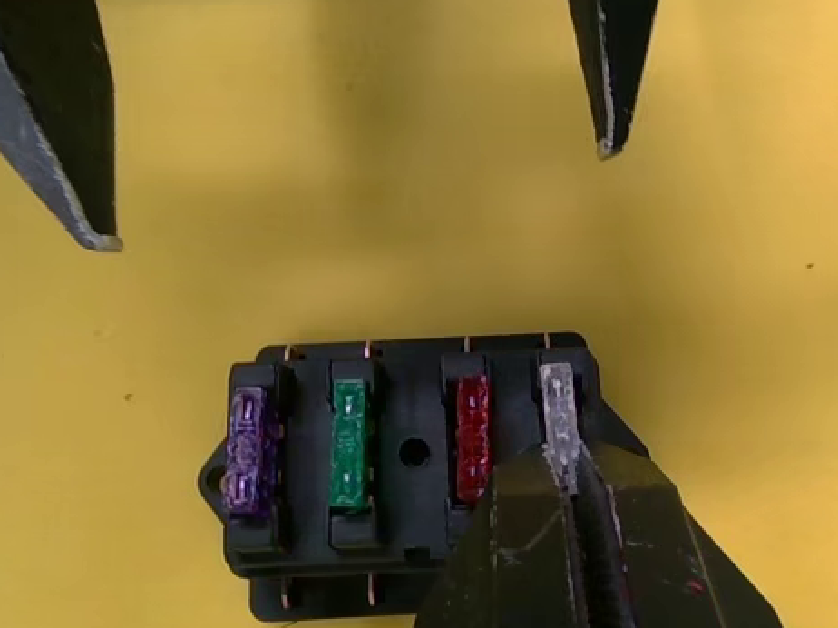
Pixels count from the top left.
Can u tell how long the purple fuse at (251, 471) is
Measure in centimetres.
about 2.1 centimetres
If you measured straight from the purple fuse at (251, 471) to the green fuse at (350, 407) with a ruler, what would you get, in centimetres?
about 1.9 centimetres
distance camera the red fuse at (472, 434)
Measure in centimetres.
about 11.9 centimetres
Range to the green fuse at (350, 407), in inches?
about 4.7 inches
